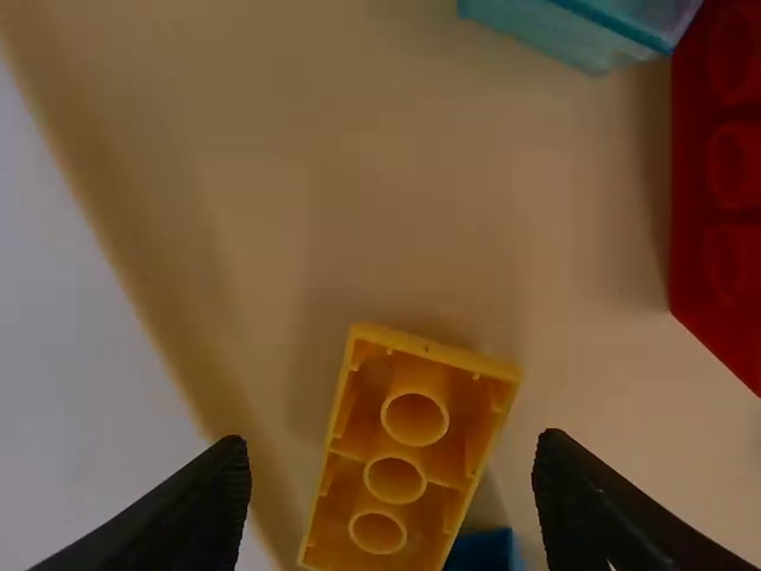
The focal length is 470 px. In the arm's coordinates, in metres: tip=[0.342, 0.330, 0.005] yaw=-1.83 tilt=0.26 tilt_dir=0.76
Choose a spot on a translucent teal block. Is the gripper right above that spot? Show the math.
Translucent teal block: pixel (583, 24)
Where the gripper would land: (393, 458)
Gap right in the image: about 0.028 m
Gap up in the image: about 0.079 m
Image right, in the arm's axes = (cos(yaw), sin(yaw)) = (cos(-1.83), sin(-1.83)) = (-0.256, -0.967)
Image up, in the arm's axes = (-sin(yaw), cos(yaw)) = (0.967, -0.256)
Move = gap right * image right + gap up * image up = 0.028 * (-0.256, -0.967) + 0.079 * (0.967, -0.256) = (0.069, -0.047) m
Target = tip + move = (0.342, 0.330) + (0.069, -0.047) = (0.411, 0.283) m
Distance to move = sqrt(0.069^2 + (-0.047)^2) = 0.083 m
Lined up (within 0.02 m)? 0.083 >= 0.02, so no
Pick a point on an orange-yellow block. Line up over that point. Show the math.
Orange-yellow block: pixel (412, 449)
Where the gripper would land: (393, 458)
Gap right in the image: about 0.003 m
Gap up in the image: about 0.002 m
Image right, in the arm's axes = (cos(yaw), sin(yaw)) = (cos(-1.83), sin(-1.83)) = (-0.256, -0.967)
Image up, in the arm's axes = (-sin(yaw), cos(yaw)) = (0.967, -0.256)
Move = gap right * image right + gap up * image up = 0.003 * (-0.256, -0.967) + 0.002 * (0.967, -0.256) = (0.001, -0.003) m
Target = tip + move = (0.342, 0.330) + (0.001, -0.003) = (0.343, 0.327) m
Distance to move = sqrt(0.001^2 + (-0.003)^2) = 0.003 m
Lined up before the move (within 0.02 m)? 0.003 < 0.02, so yes
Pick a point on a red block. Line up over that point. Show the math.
Red block: pixel (725, 227)
Where the gripper would land: (393, 458)
Gap right in the image: about 0.054 m
Gap up in the image: about 0.049 m
Image right, in the arm's axes = (cos(yaw), sin(yaw)) = (cos(-1.83), sin(-1.83)) = (-0.256, -0.967)
Image up, in the arm's axes = (-sin(yaw), cos(yaw)) = (0.967, -0.256)
Move = gap right * image right + gap up * image up = 0.054 * (-0.256, -0.967) + 0.049 * (0.967, -0.256) = (0.034, -0.065) m
Target = tip + move = (0.342, 0.330) + (0.034, -0.065) = (0.376, 0.265) m
Distance to move = sqrt(0.034^2 + (-0.065)^2) = 0.073 m
Lined up before the move (within 0.02 m)? 0.073 >= 0.02, so no
